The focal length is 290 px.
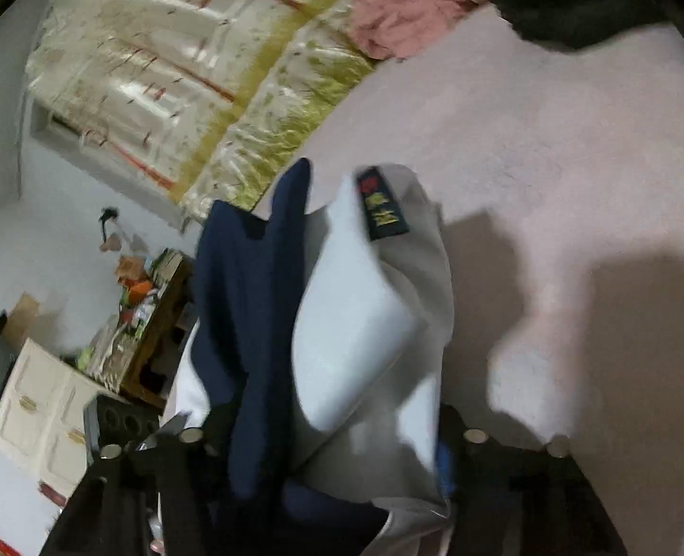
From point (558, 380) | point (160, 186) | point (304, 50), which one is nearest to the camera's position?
point (558, 380)

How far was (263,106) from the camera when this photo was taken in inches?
43.22

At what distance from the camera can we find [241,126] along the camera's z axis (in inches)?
45.31

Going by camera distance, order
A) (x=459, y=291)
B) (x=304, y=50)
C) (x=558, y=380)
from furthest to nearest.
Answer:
(x=304, y=50) → (x=459, y=291) → (x=558, y=380)

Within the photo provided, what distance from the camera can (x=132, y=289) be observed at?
1457 mm

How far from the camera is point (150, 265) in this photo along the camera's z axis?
1.687 m

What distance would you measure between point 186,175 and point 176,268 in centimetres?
64.9

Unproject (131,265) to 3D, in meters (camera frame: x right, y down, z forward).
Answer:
(-1.374, -0.112, 1.572)

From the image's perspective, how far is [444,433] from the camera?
0.079m

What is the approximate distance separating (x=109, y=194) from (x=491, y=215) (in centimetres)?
212.9

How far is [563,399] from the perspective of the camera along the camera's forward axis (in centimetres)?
7.4

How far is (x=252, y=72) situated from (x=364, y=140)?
0.928 meters

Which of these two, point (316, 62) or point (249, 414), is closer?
point (249, 414)

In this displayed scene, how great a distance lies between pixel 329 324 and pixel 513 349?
0.250 feet

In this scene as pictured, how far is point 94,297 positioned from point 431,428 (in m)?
2.007

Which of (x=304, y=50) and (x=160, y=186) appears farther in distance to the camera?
(x=160, y=186)

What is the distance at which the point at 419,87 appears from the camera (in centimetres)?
39.8

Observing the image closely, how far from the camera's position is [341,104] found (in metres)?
0.989

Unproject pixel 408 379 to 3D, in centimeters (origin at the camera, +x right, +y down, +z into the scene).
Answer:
(2.3, 3.4, 9.5)

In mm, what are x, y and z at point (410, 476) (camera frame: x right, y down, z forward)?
(25, 68, 83)

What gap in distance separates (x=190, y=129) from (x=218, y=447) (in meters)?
1.473

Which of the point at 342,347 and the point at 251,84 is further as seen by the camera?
the point at 251,84

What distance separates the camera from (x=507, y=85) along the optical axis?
7.95 inches
